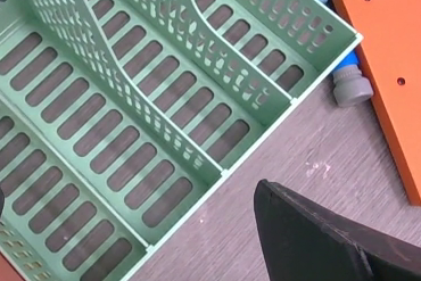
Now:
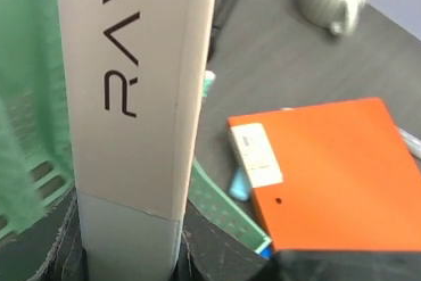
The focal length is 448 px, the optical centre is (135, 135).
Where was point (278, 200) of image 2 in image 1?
out of view
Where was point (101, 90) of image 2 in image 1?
out of view
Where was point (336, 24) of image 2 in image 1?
out of view
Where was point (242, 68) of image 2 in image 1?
out of view
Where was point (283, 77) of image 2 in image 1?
out of view
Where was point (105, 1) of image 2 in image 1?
out of view
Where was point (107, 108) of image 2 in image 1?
out of view
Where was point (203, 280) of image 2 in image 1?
on the gripper
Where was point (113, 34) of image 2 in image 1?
out of view
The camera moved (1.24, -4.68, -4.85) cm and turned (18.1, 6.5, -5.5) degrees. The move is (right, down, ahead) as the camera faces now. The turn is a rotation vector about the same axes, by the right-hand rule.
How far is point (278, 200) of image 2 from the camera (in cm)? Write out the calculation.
Match in image 1: out of view, so can't triangulate
Estimated depth ≈ 51.9 cm
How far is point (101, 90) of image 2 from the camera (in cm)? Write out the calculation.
Match in image 1: out of view, so can't triangulate
Estimated depth ≈ 7.5 cm
